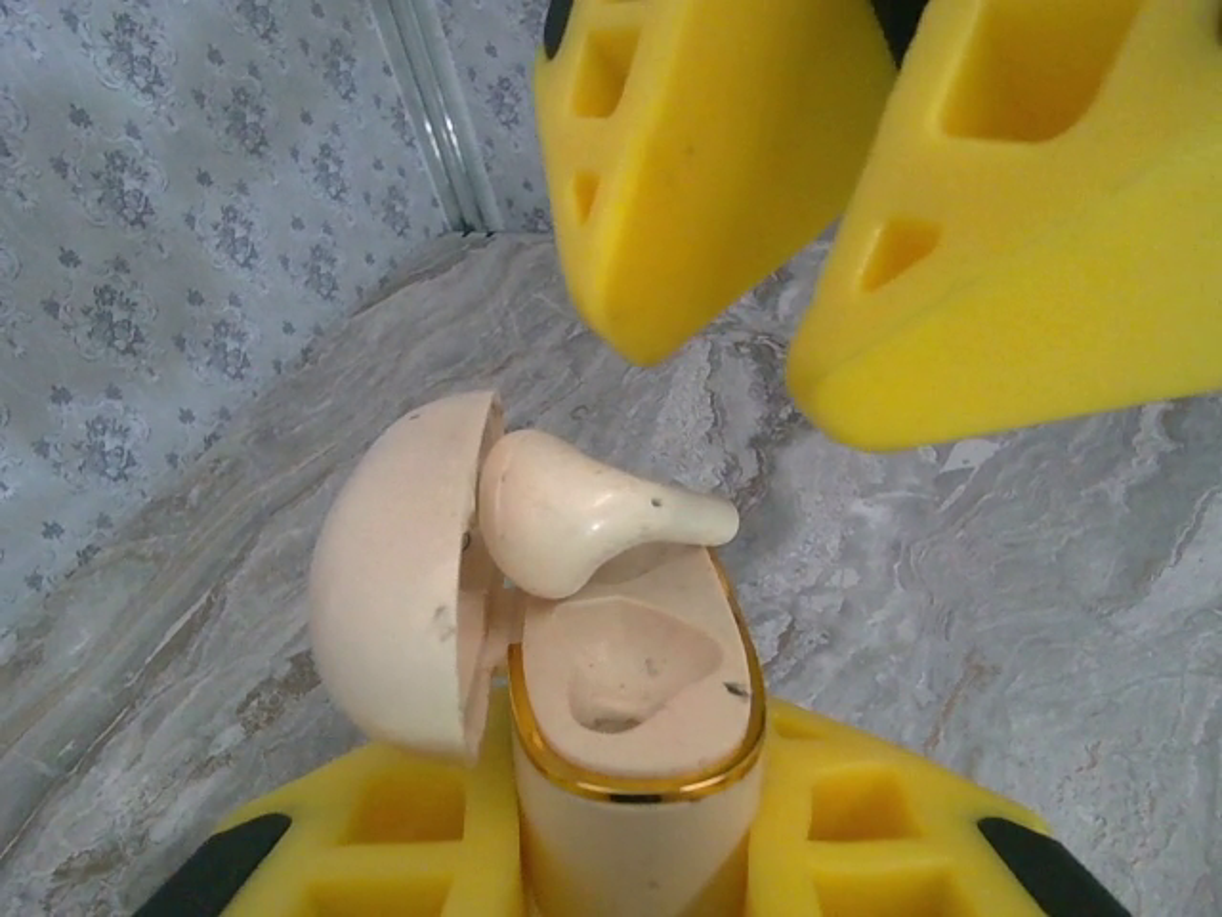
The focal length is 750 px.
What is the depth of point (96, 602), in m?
0.44
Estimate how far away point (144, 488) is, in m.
0.52
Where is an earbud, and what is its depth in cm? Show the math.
Location: (562, 514)
Edge pixels: (575, 592), (620, 472)
Apparent span = sqrt((620 - 575)^2 + (592 - 472)^2) = 128 px
Physical span: about 1.1 cm
Distance from the camera = focal length * physical span / apparent span = 750 * 1.1 / 128 = 6.4 cm
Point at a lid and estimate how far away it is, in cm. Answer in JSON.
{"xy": [405, 581], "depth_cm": 5.8}
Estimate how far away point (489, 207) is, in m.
0.79
